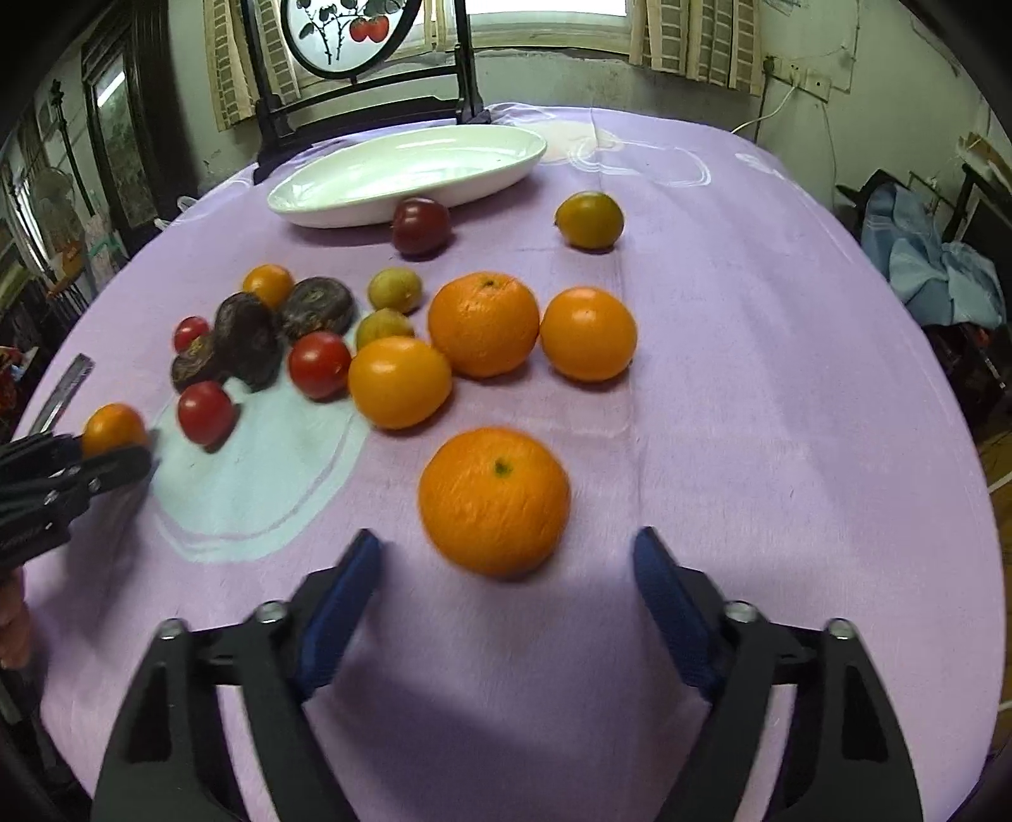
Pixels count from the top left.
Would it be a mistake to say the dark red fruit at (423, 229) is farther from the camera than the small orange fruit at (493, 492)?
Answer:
no
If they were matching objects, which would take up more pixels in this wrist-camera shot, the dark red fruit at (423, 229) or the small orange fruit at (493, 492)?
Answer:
the small orange fruit
